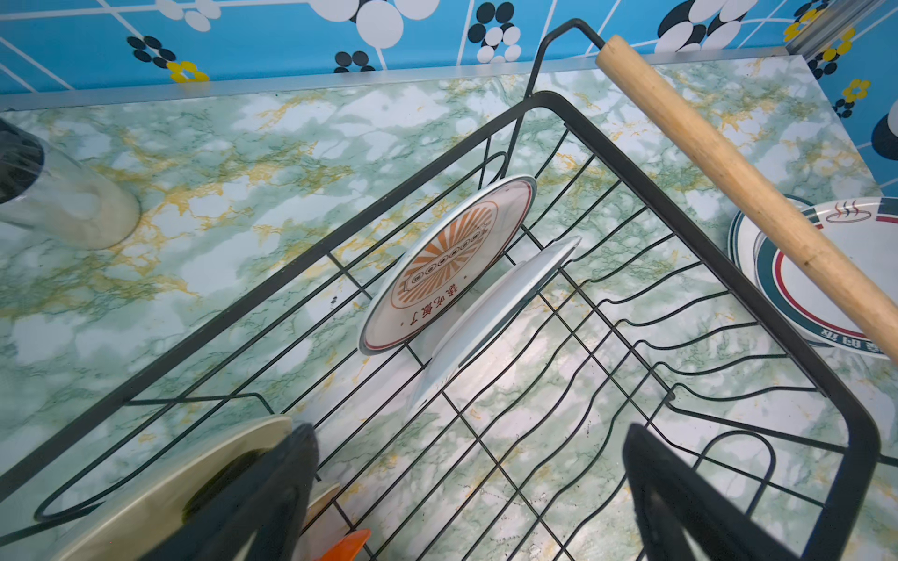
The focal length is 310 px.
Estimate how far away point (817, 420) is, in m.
0.35
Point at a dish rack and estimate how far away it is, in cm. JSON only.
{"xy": [647, 330], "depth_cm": 35.6}
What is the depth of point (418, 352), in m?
0.32
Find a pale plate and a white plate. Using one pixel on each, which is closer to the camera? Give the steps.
Pale plate: pixel (138, 517), depth ≈ 16.2 cm
White plate: pixel (425, 267), depth ≈ 23.1 cm
Comparison: 16.2 < 23.1
Answer: pale plate
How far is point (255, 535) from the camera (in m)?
0.07
